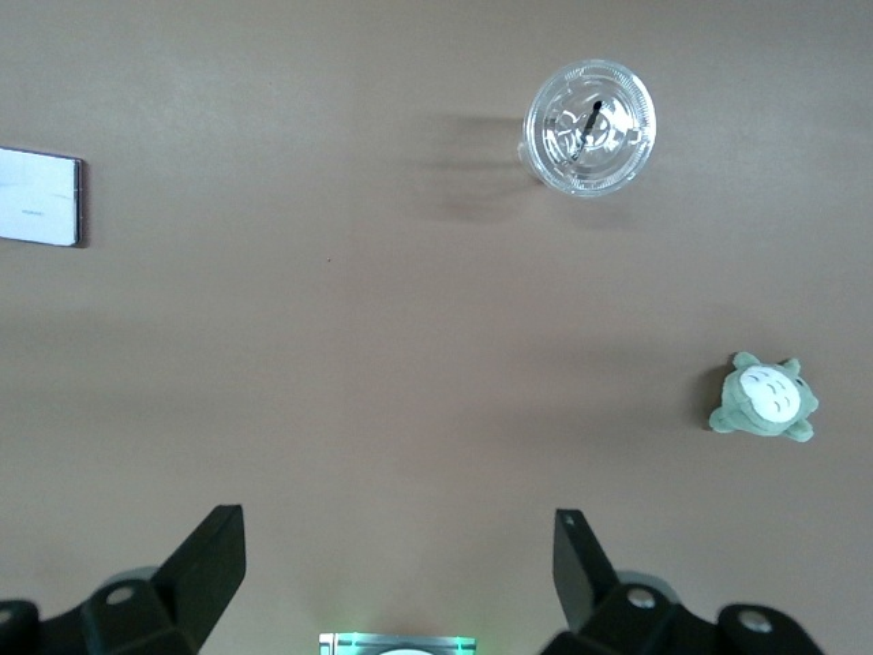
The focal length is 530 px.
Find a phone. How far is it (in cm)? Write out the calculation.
Pixel: (37, 198)
Endpoints: (42, 153), (42, 243)
Size in the image = 243 - 153 = 90 px
Actual size: about 8.6 cm
Distance from the camera = focal length * actual size / size in the image = 530 * 8.6 / 90 = 50.6 cm
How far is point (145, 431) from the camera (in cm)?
58.4
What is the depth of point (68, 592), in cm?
62.8
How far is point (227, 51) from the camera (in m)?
0.500
